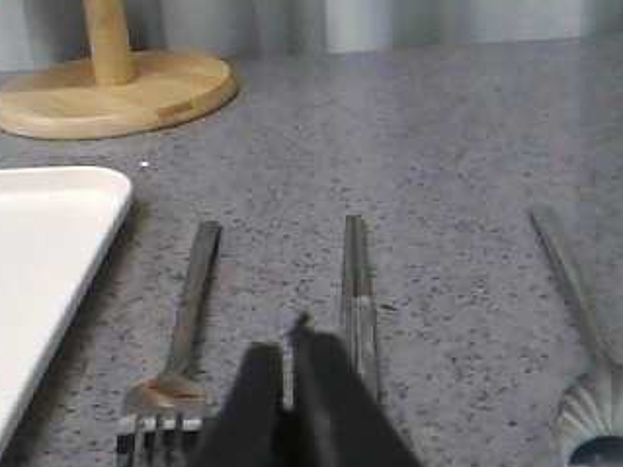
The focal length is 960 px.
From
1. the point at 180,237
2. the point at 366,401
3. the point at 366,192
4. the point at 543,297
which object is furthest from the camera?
the point at 366,192

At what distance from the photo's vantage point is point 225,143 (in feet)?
1.68

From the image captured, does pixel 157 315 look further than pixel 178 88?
No

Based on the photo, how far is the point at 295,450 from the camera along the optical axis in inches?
3.66

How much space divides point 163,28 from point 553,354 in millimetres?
443

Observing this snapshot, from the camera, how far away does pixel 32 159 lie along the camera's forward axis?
50.5cm

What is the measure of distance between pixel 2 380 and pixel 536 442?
16.8 cm

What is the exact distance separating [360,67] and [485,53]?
0.09 meters

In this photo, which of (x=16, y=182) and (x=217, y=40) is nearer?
(x=16, y=182)

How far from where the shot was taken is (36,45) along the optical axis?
671 millimetres

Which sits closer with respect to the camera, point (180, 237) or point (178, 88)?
point (180, 237)

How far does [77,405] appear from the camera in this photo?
0.998ft

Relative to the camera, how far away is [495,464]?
0.27 m

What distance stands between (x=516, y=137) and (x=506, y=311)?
17.5 centimetres

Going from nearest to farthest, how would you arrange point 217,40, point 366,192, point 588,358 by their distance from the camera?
point 588,358
point 366,192
point 217,40

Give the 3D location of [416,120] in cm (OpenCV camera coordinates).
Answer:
(5.8, -6.2, 52.8)

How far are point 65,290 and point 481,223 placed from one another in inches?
6.71

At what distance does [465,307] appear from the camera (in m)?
0.34

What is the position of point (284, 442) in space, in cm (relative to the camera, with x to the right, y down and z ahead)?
(-0.3, 1.9, 9.2)

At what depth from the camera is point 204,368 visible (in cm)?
31.9

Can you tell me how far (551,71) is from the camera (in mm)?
595

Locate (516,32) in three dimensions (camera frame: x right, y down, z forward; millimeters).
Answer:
(143, -141, 669)
